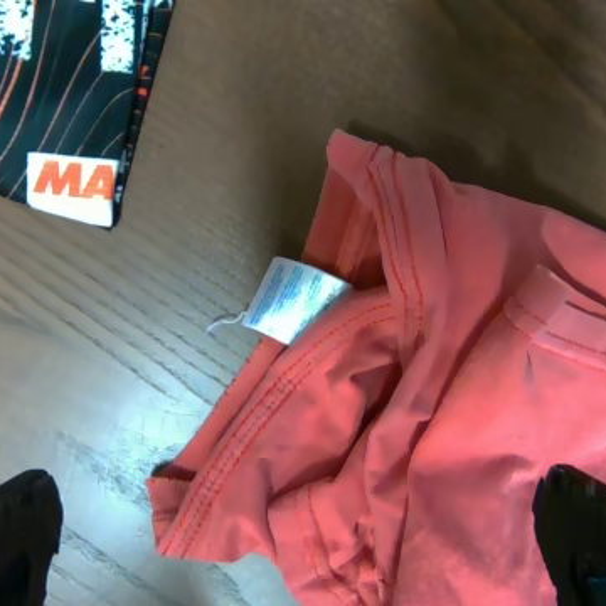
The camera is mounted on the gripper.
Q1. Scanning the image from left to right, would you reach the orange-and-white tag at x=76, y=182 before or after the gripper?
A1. before

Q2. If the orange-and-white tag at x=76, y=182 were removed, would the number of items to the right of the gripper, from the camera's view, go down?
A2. no

